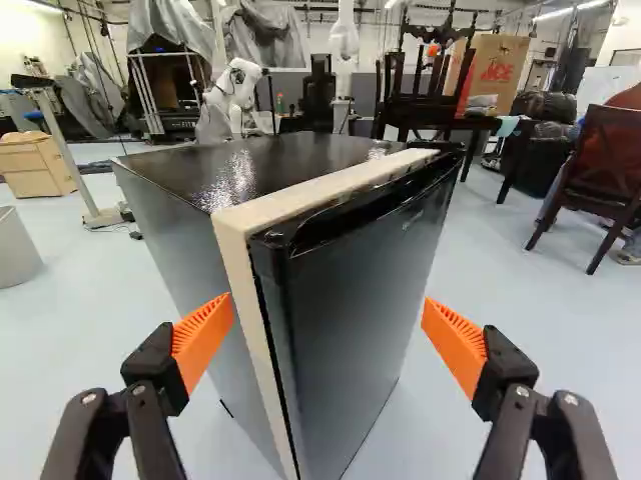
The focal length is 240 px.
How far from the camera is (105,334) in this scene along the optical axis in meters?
1.04

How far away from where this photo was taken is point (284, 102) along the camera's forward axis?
9.609 feet

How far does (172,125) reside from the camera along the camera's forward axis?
180.37 inches

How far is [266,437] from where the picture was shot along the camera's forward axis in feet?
1.68

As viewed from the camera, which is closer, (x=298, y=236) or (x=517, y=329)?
(x=298, y=236)

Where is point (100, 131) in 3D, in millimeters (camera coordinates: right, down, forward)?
(-5184, -2688, 5255)

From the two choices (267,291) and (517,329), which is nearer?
(267,291)

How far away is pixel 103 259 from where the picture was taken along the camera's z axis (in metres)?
1.52

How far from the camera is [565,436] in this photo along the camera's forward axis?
0.09 meters

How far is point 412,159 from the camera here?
38.3 centimetres

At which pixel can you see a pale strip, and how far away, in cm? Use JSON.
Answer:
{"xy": [235, 246], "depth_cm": 19.6}

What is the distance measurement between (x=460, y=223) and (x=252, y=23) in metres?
3.34

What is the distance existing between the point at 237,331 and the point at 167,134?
5.87 metres

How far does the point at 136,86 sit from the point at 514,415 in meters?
5.97

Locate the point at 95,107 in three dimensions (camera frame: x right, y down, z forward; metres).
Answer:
(-5.198, -3.171, 5.117)

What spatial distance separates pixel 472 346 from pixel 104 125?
790.7cm

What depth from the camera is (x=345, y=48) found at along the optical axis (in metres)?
1.68

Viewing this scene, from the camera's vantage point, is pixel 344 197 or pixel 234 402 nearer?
pixel 344 197
